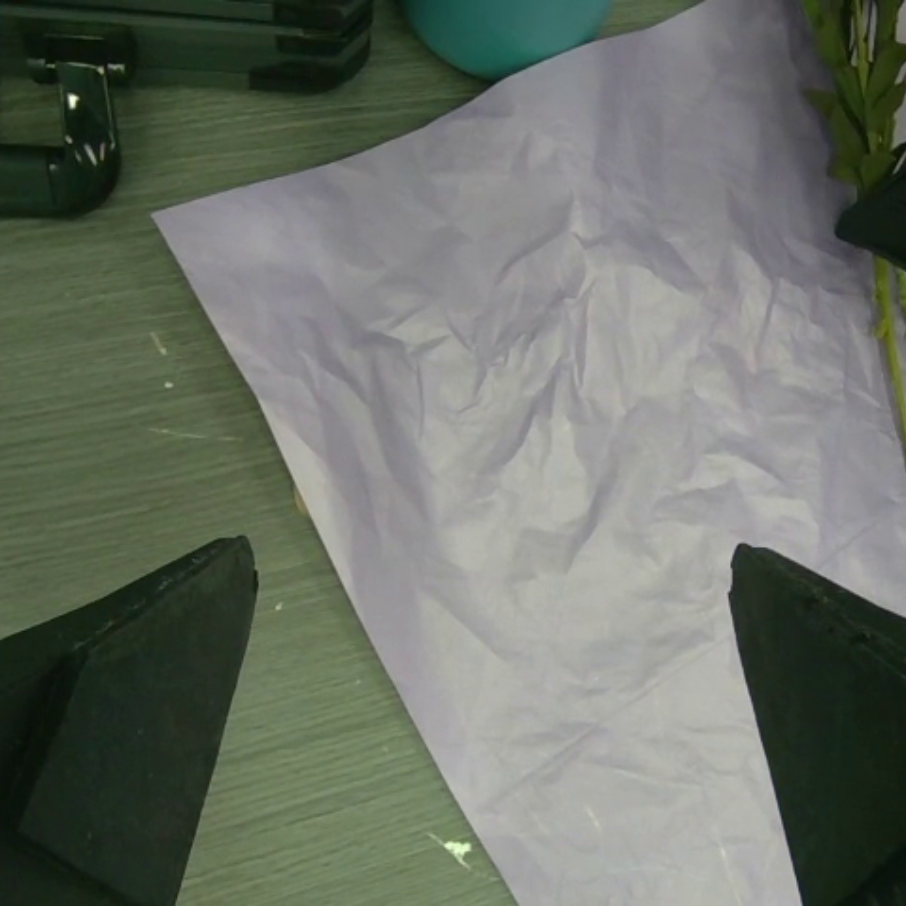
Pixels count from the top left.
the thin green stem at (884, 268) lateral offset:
0.20m right.
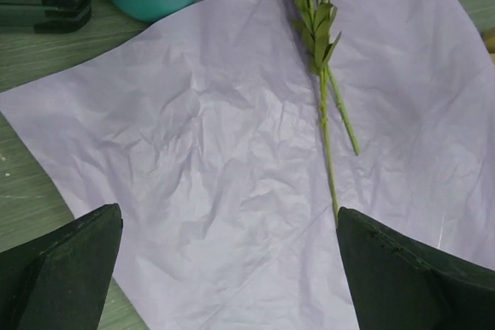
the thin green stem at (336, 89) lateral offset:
0.13m right.
